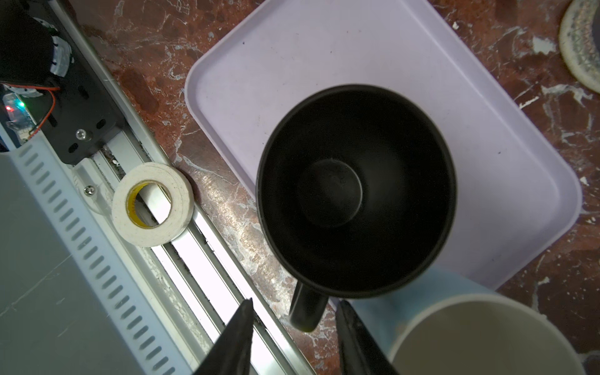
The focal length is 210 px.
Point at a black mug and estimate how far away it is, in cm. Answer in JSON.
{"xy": [357, 178], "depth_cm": 18.7}
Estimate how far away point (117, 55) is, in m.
0.216
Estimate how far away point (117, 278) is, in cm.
20.4
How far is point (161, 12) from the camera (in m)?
0.214
